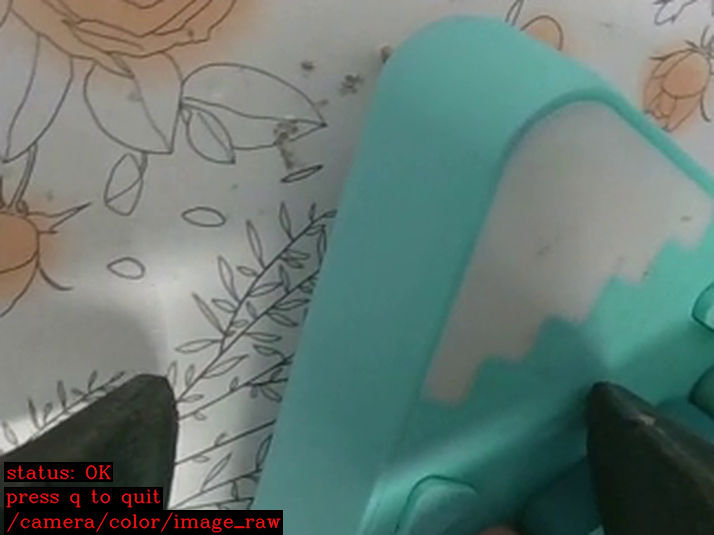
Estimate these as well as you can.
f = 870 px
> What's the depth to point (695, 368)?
Approximately 159mm.
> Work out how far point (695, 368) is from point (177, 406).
That's roughly 95mm.
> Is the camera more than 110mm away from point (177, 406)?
yes
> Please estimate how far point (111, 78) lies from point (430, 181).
It comes to 54mm.
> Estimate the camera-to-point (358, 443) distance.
Around 130mm.
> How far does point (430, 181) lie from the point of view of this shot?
Maybe 120mm.
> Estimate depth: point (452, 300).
It's 118mm away.
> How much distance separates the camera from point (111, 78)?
Roughly 136mm.
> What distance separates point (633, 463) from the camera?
It's 118mm away.
